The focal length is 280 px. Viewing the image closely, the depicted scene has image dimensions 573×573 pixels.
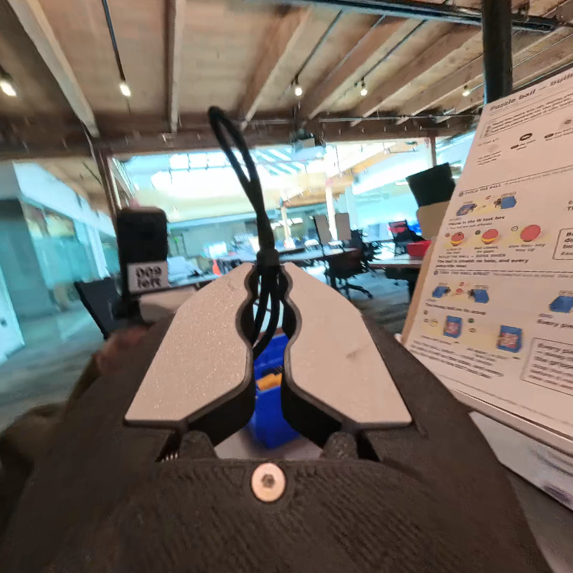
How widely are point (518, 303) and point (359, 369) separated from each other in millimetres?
351

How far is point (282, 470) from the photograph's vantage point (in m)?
0.052

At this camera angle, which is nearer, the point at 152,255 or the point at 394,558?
the point at 394,558

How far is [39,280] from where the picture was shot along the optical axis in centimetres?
448.2

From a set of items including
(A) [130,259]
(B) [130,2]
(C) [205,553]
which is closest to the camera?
(C) [205,553]

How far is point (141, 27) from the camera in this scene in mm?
2872

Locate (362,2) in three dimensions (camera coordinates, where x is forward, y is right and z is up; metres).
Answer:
(2.662, 0.684, 2.614)

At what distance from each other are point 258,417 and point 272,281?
348 millimetres

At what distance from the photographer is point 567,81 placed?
383 mm

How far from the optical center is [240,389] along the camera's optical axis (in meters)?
0.070

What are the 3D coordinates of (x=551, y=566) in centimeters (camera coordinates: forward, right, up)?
(26.6, 22.9, -24.4)

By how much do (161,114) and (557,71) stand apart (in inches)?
216.11

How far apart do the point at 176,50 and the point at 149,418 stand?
4.003 metres

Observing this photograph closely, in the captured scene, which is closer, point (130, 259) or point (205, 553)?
point (205, 553)

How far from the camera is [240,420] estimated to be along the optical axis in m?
0.075

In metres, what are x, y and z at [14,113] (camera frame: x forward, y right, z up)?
(3.765, -3.874, 2.443)

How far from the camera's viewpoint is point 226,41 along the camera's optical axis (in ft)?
10.968

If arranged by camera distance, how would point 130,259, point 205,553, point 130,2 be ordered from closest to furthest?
point 205,553, point 130,259, point 130,2

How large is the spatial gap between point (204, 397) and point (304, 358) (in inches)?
1.11

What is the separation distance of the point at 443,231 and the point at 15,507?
60.4cm

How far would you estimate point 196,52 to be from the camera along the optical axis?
343.1cm

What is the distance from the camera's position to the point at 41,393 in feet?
8.348

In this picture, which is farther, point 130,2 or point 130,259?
point 130,2
